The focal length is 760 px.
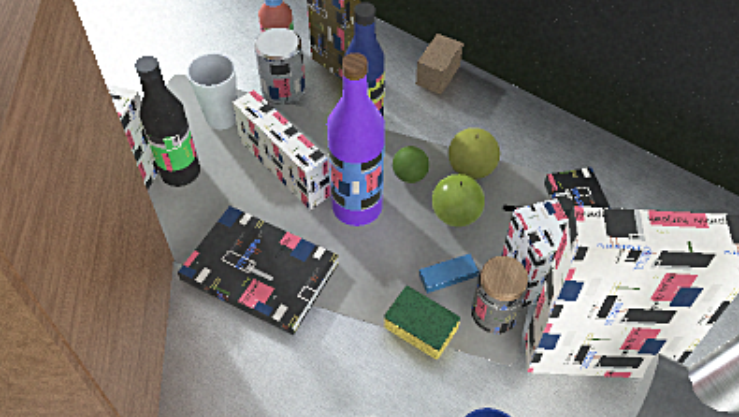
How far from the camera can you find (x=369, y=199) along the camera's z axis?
1.084 m

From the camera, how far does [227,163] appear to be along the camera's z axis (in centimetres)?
119.8

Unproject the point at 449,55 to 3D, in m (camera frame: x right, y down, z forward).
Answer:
(0.137, -0.259, 1.260)

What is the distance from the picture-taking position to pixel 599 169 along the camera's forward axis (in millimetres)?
1193

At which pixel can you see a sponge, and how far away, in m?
[421, 322], 1.006 m

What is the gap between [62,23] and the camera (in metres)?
0.683

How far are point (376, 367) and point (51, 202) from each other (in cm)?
50.3

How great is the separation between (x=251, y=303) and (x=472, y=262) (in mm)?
308

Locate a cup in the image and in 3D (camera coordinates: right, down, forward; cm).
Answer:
(217, 96), at (-22.7, -17.2, 116.2)

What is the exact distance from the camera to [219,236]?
109.8 centimetres

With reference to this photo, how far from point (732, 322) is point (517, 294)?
33.6cm

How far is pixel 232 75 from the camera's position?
3.782ft

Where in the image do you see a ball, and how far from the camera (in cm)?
[410,165], 113.3 cm

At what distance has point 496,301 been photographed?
963 millimetres

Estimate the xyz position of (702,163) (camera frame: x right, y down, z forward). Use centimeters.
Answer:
(57.2, -7.7, 127.2)

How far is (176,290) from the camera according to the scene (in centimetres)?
107.6
